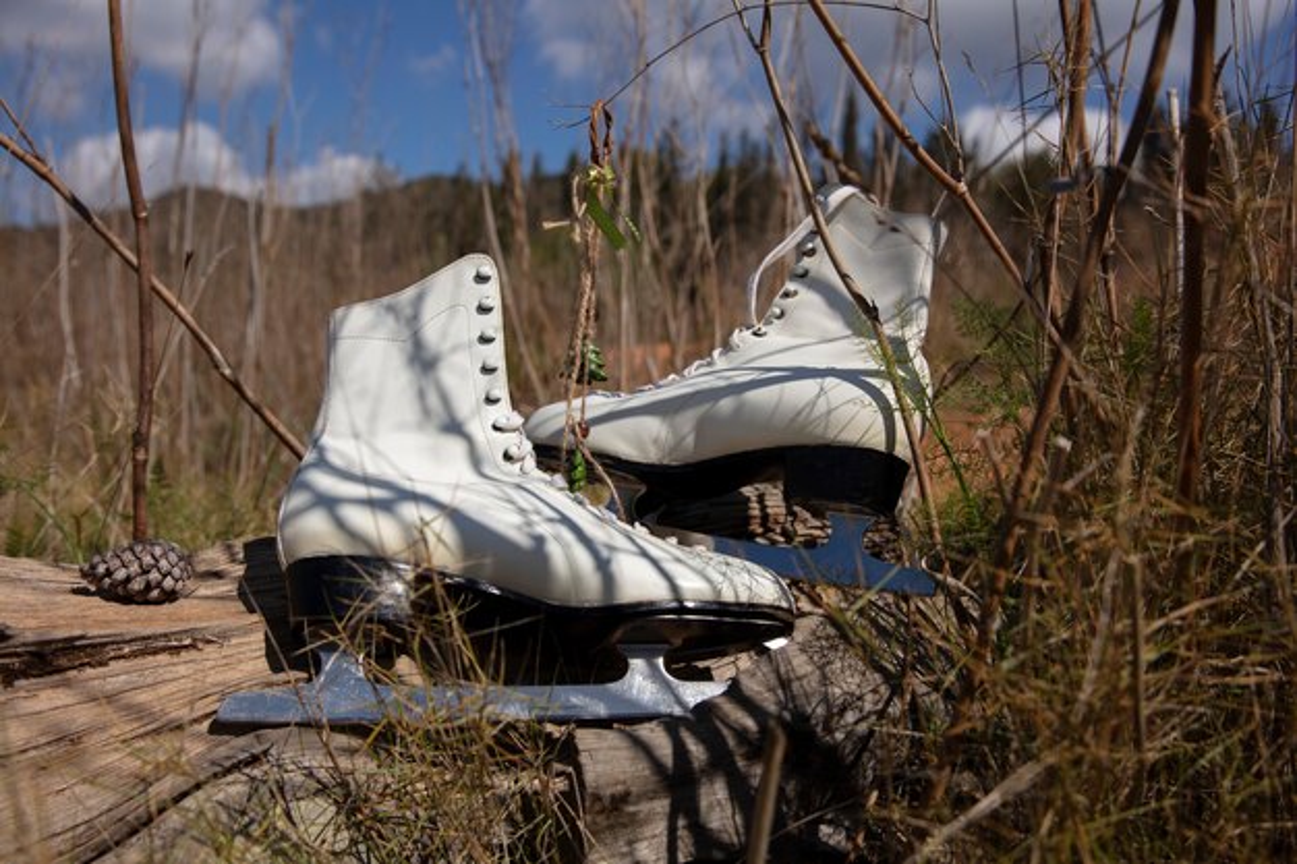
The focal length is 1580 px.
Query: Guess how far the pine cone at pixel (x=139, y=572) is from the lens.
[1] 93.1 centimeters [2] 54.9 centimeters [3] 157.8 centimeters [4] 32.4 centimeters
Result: [1]
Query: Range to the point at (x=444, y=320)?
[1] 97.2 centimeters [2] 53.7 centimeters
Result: [1]
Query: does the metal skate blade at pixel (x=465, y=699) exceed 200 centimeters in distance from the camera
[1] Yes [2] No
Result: [2]
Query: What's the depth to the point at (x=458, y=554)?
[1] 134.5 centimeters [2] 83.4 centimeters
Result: [2]
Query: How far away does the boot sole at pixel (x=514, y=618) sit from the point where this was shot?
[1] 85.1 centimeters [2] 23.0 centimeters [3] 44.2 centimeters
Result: [1]
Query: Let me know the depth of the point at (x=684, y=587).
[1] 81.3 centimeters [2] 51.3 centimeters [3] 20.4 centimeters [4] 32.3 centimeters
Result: [1]
